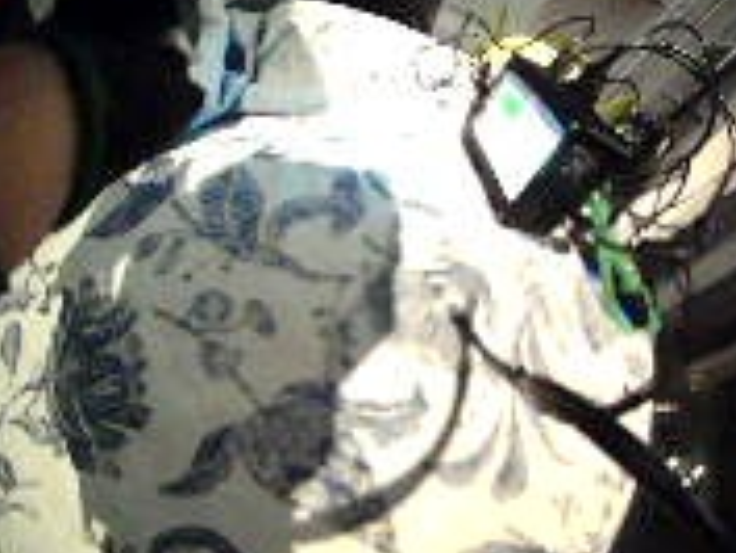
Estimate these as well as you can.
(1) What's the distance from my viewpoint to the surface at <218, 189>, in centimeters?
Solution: 19.4 centimeters
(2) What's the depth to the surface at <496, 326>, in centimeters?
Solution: 19.0 centimeters
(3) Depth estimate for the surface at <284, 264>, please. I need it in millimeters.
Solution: 177 millimeters
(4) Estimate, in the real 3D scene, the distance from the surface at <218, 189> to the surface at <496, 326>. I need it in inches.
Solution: 7.4 inches
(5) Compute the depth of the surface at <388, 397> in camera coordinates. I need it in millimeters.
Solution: 151 millimeters
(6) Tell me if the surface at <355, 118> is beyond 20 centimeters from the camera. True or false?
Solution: true
